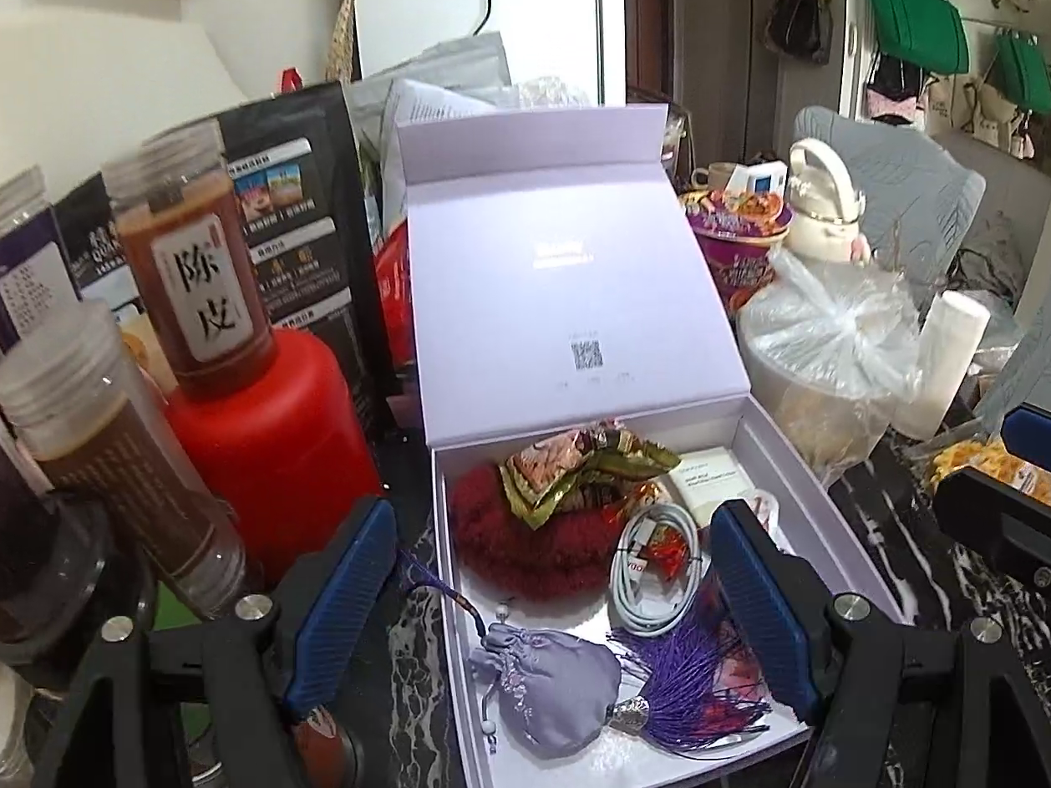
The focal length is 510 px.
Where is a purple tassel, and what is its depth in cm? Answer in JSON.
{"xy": [684, 687], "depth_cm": 22.0}
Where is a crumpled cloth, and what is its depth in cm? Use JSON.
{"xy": [576, 470], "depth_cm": 27.5}
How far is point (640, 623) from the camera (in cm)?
25.4
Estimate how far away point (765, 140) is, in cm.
259.7
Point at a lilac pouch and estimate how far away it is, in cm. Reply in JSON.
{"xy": [550, 687], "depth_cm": 21.1}
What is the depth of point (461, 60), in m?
0.48
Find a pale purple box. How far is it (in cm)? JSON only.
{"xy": [575, 281], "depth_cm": 37.0}
